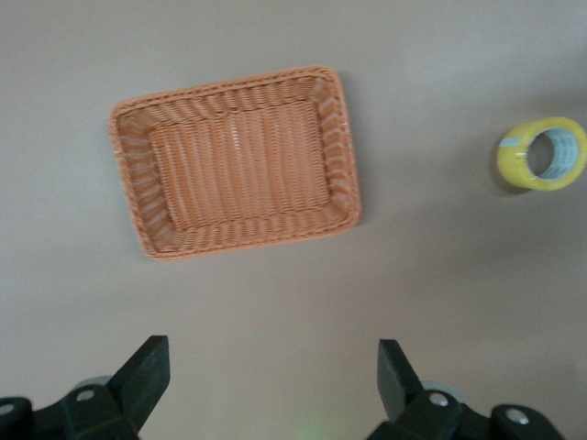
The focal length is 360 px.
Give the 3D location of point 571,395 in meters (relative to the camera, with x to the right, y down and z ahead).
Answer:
(0.514, 0.320, 0.659)

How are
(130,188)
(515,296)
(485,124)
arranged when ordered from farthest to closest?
(515,296) > (485,124) > (130,188)

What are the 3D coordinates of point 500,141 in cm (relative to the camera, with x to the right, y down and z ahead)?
(33.3, -13.5, 57.6)

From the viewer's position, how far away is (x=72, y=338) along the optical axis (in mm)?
648

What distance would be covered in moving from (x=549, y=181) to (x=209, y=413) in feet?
2.340

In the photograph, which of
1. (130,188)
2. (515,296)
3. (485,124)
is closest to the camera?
(130,188)

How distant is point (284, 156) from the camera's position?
1.891 feet

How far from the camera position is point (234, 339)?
0.645 metres

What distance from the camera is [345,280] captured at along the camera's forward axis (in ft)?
2.039

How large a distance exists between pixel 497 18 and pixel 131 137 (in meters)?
0.590

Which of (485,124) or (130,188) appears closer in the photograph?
(130,188)

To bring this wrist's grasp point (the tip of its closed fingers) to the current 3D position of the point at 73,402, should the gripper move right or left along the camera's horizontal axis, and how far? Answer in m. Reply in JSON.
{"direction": "left", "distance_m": 0.055}

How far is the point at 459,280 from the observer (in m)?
0.619

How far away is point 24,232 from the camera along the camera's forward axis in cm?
61.1

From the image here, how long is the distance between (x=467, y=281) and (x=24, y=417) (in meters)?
0.644

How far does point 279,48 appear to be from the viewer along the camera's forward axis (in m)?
0.550

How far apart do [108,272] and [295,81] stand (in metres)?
0.455

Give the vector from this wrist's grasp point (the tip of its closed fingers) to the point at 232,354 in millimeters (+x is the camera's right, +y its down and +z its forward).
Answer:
(-107, 177, 486)

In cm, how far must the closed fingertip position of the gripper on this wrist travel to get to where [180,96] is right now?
45.2

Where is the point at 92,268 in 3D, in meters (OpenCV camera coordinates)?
(-0.360, 0.078, 0.622)

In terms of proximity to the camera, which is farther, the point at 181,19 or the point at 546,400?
the point at 546,400

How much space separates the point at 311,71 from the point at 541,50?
0.369m

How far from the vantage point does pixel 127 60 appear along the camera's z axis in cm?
55.7

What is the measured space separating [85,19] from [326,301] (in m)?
0.596

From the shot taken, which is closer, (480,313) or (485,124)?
(485,124)

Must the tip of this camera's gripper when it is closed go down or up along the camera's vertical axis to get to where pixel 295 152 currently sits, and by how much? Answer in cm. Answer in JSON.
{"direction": "up", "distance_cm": 17.7}

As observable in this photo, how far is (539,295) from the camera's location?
0.623 meters
